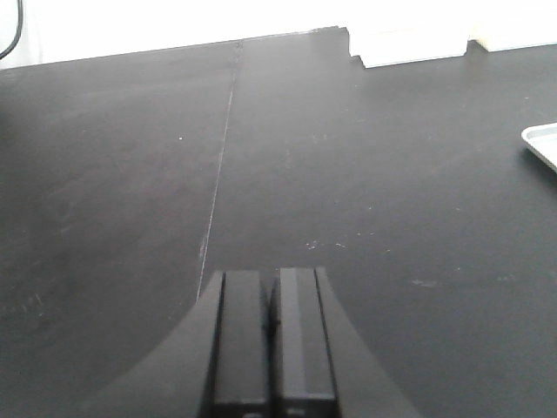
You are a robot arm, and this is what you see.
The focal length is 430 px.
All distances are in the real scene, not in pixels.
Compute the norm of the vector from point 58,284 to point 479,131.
approximately 39.4 centimetres

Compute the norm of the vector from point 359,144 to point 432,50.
approximately 22.8 centimetres

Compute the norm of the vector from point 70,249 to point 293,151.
approximately 22.1 centimetres

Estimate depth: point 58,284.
approximately 32.2 centimetres

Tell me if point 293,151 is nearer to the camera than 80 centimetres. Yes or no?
yes

